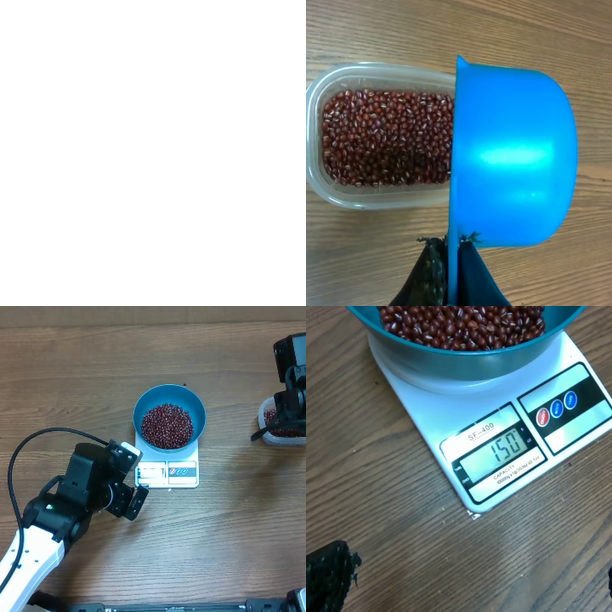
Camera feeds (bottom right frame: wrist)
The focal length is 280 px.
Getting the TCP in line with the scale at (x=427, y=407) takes 1.9 inches to the left and 0.5 inches up.
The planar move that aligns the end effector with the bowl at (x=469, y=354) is 0.3 inches to the left and 2.3 inches up.
